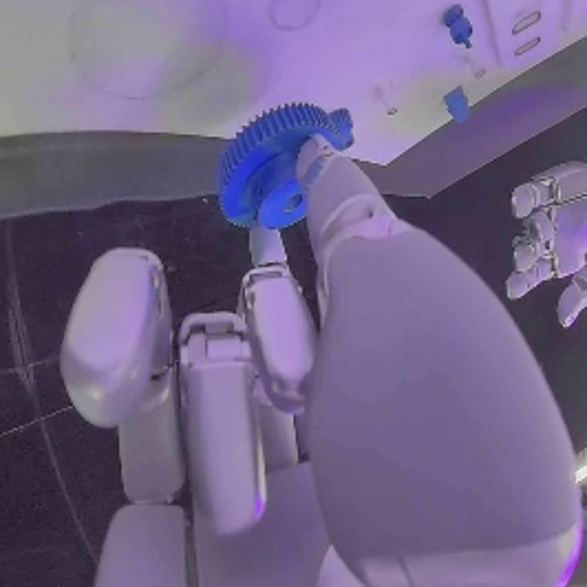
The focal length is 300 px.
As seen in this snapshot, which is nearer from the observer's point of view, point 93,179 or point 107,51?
point 107,51

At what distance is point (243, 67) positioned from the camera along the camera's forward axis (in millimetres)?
136

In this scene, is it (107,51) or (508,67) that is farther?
(508,67)

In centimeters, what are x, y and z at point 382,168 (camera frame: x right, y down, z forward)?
(11.6, -13.4, 37.0)

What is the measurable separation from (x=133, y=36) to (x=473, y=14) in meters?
0.19

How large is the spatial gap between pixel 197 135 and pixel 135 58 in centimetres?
6.9

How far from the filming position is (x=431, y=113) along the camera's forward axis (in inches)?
10.16

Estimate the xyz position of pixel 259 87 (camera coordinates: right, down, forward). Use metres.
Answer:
(-0.022, -0.093, 0.155)

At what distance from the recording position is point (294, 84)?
163 millimetres

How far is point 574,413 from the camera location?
2.709 ft

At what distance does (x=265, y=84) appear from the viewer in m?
0.15

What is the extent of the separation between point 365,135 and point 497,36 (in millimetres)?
139

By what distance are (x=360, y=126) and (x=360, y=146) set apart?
0.132ft

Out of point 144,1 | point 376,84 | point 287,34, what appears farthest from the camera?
point 376,84

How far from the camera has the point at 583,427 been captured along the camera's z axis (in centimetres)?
81.2

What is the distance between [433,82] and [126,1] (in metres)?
0.22

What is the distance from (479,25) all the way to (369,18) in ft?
0.30

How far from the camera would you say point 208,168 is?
228 mm

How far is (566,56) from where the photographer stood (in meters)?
0.19

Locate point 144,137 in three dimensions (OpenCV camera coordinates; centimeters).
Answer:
(-9.5, -7.5, 16.6)

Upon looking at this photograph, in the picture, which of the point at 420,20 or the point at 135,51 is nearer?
the point at 135,51

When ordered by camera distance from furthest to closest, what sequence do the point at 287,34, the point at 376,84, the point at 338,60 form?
1. the point at 376,84
2. the point at 338,60
3. the point at 287,34

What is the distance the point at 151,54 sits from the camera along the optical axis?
0.348 ft
